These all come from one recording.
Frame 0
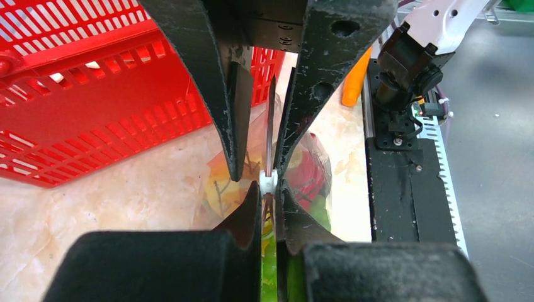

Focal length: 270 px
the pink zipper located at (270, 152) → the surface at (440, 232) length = 364 mm
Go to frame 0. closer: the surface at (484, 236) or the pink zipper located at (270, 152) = The pink zipper located at (270, 152)
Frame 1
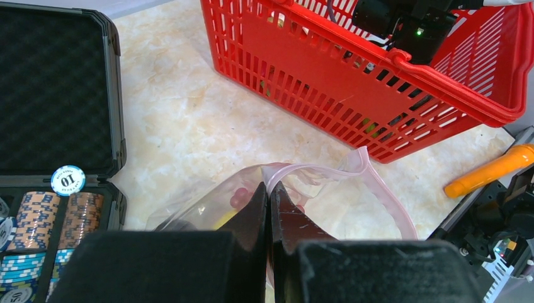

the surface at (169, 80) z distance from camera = 514 mm
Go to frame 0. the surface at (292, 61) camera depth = 529 mm
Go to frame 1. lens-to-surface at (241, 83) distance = 519 mm
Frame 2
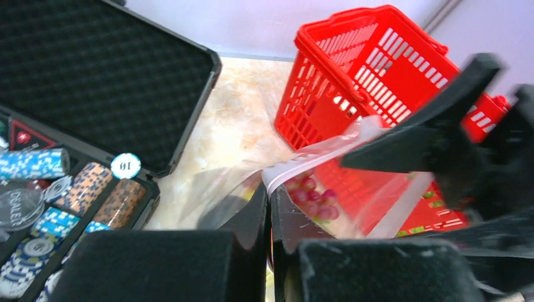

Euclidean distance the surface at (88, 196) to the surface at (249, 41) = 519 mm
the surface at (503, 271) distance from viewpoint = 140 mm
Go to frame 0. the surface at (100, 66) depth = 250 mm
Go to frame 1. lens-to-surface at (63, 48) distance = 337 mm
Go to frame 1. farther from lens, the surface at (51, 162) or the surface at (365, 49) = The surface at (51, 162)
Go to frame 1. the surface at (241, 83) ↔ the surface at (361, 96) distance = 234 mm
